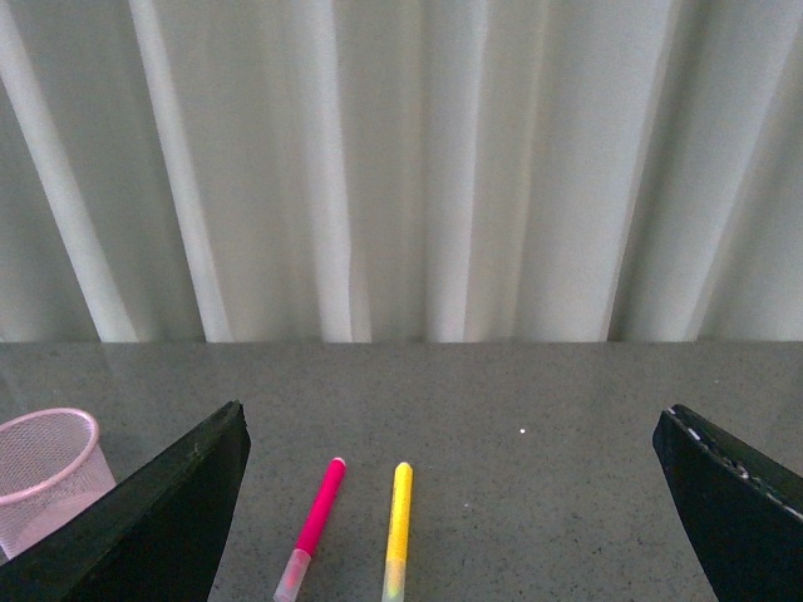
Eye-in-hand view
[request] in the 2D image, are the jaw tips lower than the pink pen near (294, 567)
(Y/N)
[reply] N
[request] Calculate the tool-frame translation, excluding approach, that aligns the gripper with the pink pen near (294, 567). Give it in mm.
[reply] 88 mm left and 280 mm down
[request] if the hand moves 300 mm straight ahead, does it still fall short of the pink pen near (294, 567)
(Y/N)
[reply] N
